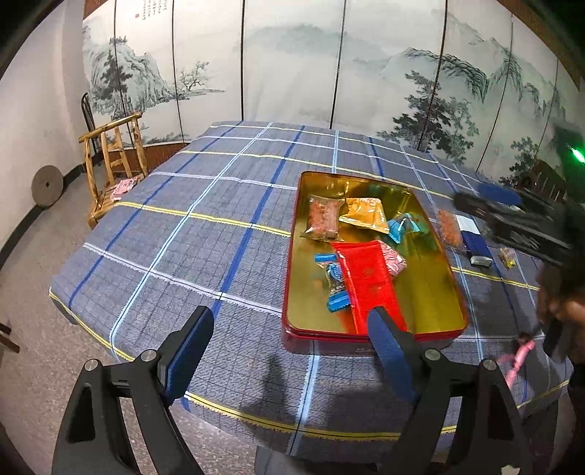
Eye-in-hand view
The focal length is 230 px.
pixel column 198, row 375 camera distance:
16.4 cm
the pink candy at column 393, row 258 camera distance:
23.7 cm
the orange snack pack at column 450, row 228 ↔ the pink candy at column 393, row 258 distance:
16.0 cm
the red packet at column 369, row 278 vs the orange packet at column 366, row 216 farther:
the orange packet
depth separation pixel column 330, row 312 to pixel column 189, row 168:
19.2 cm
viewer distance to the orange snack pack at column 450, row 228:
29.8 cm
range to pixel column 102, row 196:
88.9 cm
